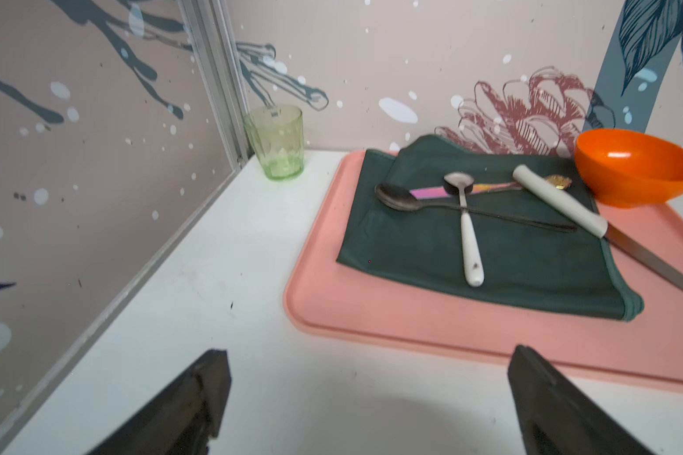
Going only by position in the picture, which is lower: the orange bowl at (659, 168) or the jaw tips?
the jaw tips

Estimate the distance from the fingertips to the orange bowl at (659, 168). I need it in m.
0.412

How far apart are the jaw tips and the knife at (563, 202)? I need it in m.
0.312

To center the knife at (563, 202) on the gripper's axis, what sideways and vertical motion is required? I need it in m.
right by 0.211, down by 0.067

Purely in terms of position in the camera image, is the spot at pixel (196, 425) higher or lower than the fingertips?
lower

